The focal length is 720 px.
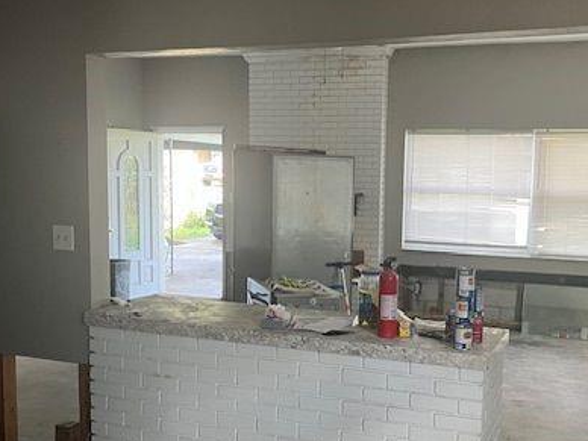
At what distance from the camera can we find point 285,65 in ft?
23.1

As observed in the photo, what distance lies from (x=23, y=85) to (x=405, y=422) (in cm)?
243

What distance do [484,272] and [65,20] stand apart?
484 centimetres

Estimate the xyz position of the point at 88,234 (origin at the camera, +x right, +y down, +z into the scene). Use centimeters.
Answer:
(-98, 7, 352)

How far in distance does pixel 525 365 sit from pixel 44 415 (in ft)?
11.9

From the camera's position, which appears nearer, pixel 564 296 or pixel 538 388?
pixel 538 388

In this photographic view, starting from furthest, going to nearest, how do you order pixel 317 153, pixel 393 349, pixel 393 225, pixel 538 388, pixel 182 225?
pixel 182 225 > pixel 393 225 > pixel 317 153 > pixel 538 388 > pixel 393 349

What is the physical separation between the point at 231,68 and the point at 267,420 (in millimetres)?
5326

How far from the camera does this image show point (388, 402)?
9.37ft

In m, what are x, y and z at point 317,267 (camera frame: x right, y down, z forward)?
(0.20, 0.40, 6.10)

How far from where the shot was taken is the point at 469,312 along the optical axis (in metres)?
2.81

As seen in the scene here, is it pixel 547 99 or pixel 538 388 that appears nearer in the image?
pixel 538 388

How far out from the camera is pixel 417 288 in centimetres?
727

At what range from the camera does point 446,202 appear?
23.7 ft

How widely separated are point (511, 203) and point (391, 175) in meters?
1.24

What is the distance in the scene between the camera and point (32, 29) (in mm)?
3614

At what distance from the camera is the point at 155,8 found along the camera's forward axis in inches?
133

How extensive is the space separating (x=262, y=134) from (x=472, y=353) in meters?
4.76

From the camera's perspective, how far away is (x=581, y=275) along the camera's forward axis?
22.0 ft

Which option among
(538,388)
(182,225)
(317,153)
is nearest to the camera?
(538,388)

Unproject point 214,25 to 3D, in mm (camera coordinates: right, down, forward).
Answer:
(-347, -861, 3258)

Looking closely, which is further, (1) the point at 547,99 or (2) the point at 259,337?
(1) the point at 547,99

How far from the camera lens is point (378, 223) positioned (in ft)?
22.8
